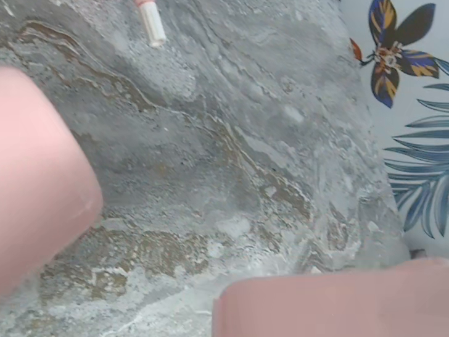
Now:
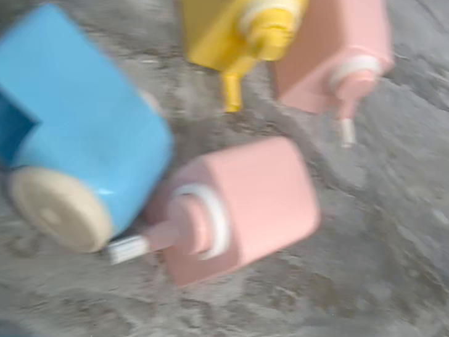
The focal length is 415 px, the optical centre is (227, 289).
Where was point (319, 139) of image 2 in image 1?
[120, 36]
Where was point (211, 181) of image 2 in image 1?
out of view
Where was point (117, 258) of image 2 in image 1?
out of view
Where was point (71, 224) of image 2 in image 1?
out of view
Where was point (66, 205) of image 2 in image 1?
out of view
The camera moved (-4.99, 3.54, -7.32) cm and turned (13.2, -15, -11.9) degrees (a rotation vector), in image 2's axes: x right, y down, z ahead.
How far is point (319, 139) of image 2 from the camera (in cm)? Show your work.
In image 1: (120, 36)
Lens distortion: small, but non-square pixels can throw off triangulation
Depth by eye ≈ 36.0 cm
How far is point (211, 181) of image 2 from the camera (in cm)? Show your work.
In image 1: out of view, so can't triangulate
Depth by eye ≈ 19.0 cm
